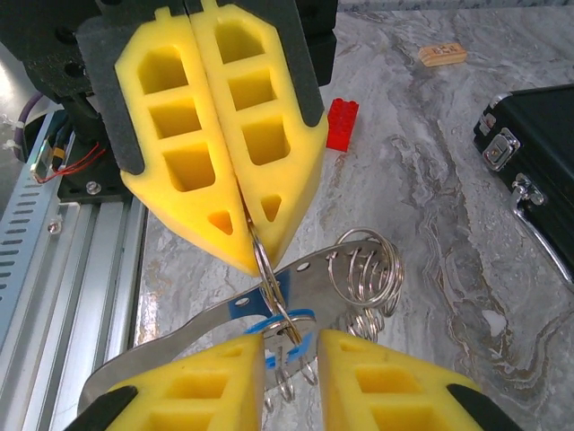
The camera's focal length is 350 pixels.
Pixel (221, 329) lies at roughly 278 mm from the camera.
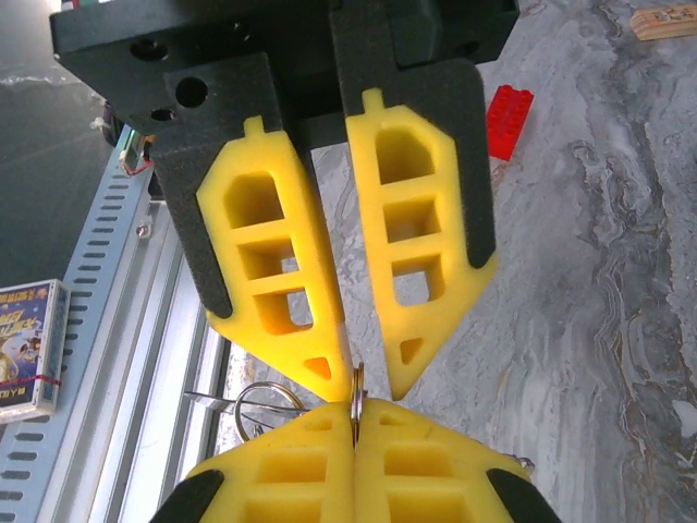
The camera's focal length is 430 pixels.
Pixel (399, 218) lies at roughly 88 mm from the camera.
